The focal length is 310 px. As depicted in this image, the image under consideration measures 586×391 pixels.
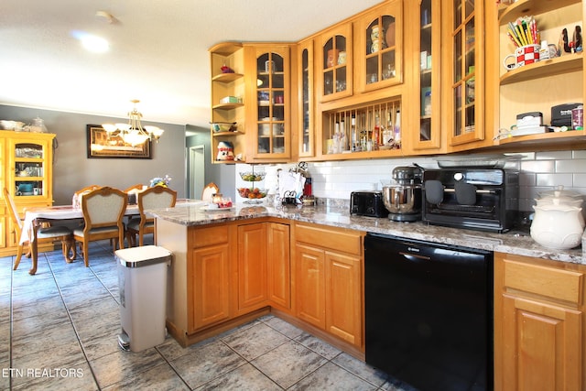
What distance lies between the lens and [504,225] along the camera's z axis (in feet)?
4.91

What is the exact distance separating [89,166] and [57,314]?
12.1 ft

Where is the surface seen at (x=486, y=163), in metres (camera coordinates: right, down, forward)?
(1.07, -0.18, 1.69)

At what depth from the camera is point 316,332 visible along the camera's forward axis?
2156 millimetres

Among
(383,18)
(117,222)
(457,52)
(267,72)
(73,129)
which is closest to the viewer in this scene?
(457,52)

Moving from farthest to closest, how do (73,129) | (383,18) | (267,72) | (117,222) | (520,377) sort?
(73,129)
(117,222)
(267,72)
(383,18)
(520,377)

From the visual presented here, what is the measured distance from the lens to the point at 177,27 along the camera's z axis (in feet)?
7.93

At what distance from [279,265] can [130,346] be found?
1.11 metres

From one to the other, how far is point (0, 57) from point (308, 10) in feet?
9.84

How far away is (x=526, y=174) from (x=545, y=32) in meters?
0.72

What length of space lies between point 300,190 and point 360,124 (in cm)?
77

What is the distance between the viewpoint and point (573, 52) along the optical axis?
124 cm

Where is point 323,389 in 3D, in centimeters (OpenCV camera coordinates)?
(16, 104, 164)

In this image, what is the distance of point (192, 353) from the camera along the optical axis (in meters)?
1.98

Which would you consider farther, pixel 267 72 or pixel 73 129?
pixel 73 129

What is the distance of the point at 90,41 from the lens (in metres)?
2.62

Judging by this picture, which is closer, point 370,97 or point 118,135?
point 370,97

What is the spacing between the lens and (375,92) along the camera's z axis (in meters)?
2.17

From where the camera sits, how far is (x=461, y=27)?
1671 millimetres

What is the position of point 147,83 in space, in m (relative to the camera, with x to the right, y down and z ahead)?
(-1.79, -1.38, 3.80)

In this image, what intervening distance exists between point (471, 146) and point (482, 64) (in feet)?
1.33

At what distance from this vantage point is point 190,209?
263cm

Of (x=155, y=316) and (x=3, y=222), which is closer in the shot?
(x=155, y=316)
